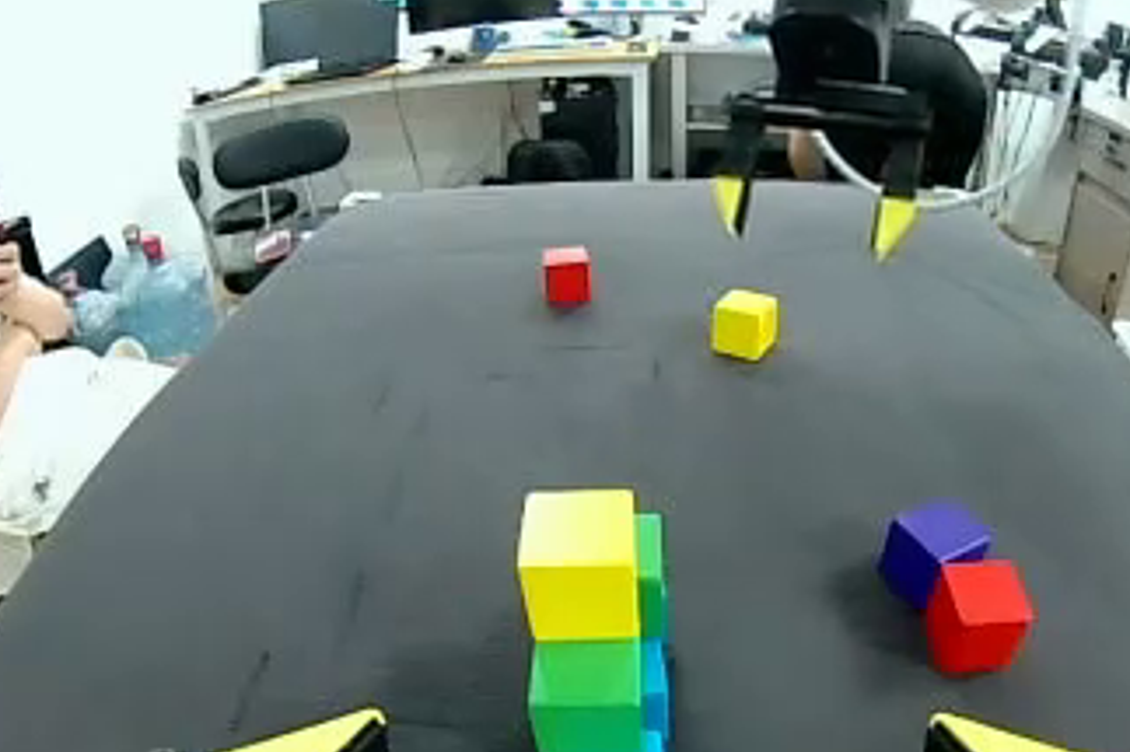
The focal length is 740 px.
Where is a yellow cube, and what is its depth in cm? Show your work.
Location: (575, 536)
Endpoints: (578, 491), (578, 638)
Size in pixels = 638 - 491 = 147 px
Actual size ≈ 4.1 cm
Depth = focal length · actual size / size in pixels = 740 · 4.1 / 147 = 20.6 cm
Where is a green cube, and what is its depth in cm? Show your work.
Location: (585, 694)
Endpoints: (530, 701), (641, 701)
Size in pixels = 641 - 530 = 111 px
Actual size ≈ 3.0 cm
Depth = focal length · actual size / size in pixels = 740 · 3.0 / 111 = 20.0 cm
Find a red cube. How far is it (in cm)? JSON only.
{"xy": [981, 606], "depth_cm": 24.5}
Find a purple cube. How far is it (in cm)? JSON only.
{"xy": [935, 536], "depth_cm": 27.4}
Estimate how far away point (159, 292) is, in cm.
158.7
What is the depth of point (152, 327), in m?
1.589
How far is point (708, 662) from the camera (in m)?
0.267
